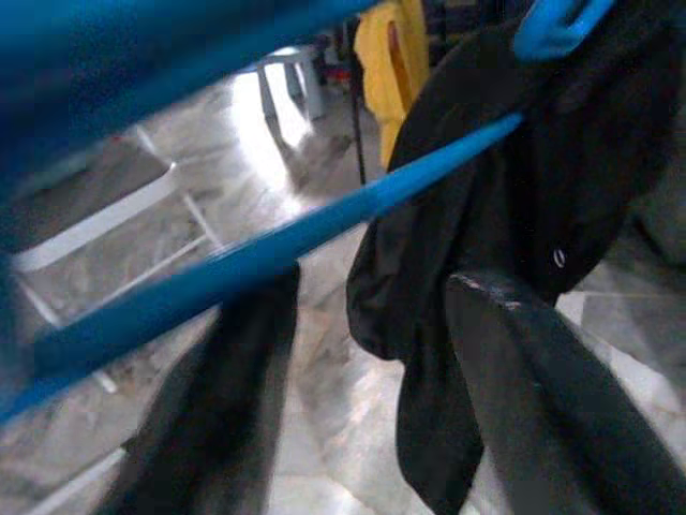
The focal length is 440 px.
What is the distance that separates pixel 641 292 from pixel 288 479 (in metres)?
0.870

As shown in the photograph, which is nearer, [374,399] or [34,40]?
[34,40]

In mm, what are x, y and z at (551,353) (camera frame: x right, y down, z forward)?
(30, 14, 62)

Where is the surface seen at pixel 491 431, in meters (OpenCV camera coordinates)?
(0.025, 0.030, 0.075)

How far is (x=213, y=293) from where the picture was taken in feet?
0.249

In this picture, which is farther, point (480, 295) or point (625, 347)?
point (625, 347)

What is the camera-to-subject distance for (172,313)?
0.072m

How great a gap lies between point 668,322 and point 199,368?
1115 mm

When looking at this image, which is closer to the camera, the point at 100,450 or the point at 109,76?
the point at 109,76

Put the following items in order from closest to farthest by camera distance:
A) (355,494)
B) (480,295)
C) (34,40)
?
(34,40) → (480,295) → (355,494)

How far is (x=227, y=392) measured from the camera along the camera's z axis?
6.4cm

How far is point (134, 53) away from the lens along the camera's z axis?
6.1 centimetres

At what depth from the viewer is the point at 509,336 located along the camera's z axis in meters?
0.068

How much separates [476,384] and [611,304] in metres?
1.062

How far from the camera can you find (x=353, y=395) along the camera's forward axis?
36.77 inches

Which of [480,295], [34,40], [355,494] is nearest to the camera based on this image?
[34,40]

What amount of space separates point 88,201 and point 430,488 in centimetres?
87.4

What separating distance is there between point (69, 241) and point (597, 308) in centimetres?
111.9

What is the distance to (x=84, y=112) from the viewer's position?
0.065m

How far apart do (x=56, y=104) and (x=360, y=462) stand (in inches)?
34.41

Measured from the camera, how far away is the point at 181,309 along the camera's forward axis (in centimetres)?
7.3

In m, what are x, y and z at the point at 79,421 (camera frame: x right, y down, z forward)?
(-0.591, 0.363, 0.963)

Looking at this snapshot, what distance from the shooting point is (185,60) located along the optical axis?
6.8cm
